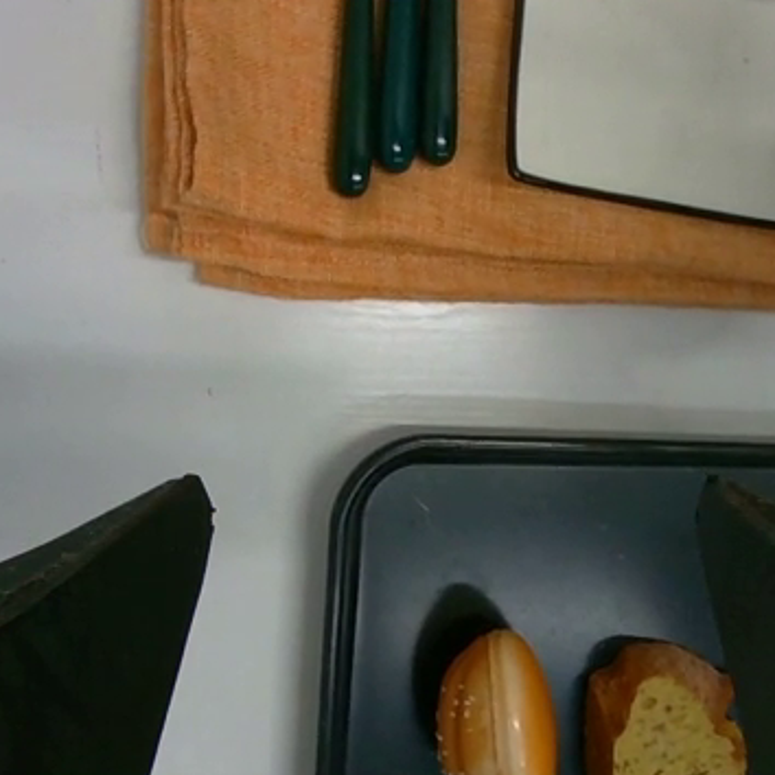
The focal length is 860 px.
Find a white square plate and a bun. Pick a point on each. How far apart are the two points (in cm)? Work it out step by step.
White square plate: at (708, 75), depth ≈ 34.8 cm
Bun: at (498, 747), depth ≈ 32.9 cm
Gap across the image ≈ 27.9 cm
Depth gap = 34.8 − 32.9 = 1.9 cm
Total distance = √(gap across the image² + depth gap²) = √(27.9² + 1.9²) = 28.0 cm
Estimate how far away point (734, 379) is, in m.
0.393
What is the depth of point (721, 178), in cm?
35.2
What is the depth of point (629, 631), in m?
0.395
